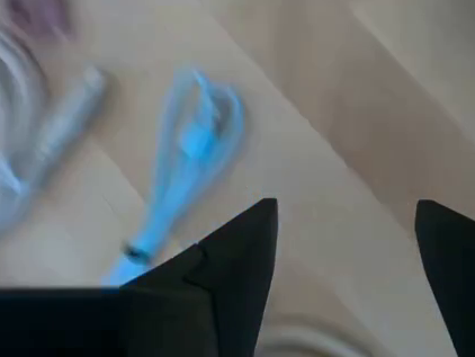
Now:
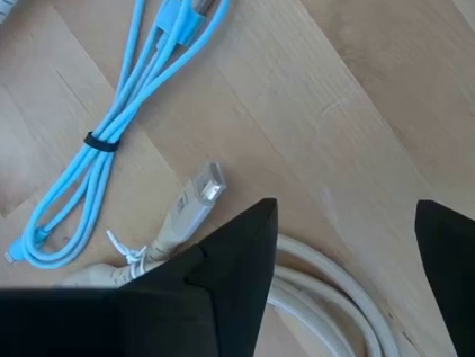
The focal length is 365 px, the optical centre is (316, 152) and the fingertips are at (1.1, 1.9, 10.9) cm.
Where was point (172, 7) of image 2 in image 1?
[192, 133]
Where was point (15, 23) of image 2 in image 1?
[67, 164]
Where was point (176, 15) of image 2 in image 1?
[197, 140]
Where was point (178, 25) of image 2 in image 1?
[200, 148]
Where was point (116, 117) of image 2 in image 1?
[151, 231]
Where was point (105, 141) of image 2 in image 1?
[142, 252]
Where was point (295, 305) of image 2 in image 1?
out of view
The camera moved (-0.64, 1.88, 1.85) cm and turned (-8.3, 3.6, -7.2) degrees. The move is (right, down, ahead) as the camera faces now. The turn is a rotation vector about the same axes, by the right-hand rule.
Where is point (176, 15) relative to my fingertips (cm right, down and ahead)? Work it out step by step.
In image 1: (197, 140)
Lens distortion: small
Without the rotation = (197, 140) rotated by (8.3, -3.6, 7.2) degrees = (175, 69)
Disparity in y = 69 − 15 = 54 px
Pixels from centre = 69 − 152 = -83 px
Depth = (focal length × move down − pixels from centre × move ahead) ÷ disparity = (365 × 1.88 − (-83) × 1.85) ÷ 54 = (686.2 − (-153.55)) ÷ 54 = 839.75 ÷ 54 = 15.6 cm
Right of the camera = (x − centre x) × depth ÷ focal length = (176 − 316) × 15.6 ÷ 365 = -6.0 cm
Down from the camera = (y − centre y) × depth ÷ focal length = (15 − 152) × 15.6 ÷ 365 = -5.9 cm
From the fingertips = (right, down, depth) − fingertips = (-6.0, -5.9, 15.6) − (1.1, 1.9, 10.9) = (-7.1, -7.8, 4.7) cm
Is that point where the fingertips would close? no
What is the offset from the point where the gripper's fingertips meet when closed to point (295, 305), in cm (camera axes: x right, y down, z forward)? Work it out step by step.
In image 1: out of view, so can't triangulate
Estimated depth ≈ 16.6 cm
Right of the camera = (x − centre x) × depth ÷ focal length = (295 − 316) × 16.6 ÷ 365 = -1.0 cm
Down from the camera = (y − centre y) × depth ÷ focal length = (305 − 152) × 16.6 ÷ 365 = 7.0 cm
From the fingertips = (right, down, depth) − fingertips = (-1.0, 7.0, 16.6) − (1.1, 1.9, 10.9) = (-2.1, 5.1, 5.7) cm
Is that point where the fingertips would close? no
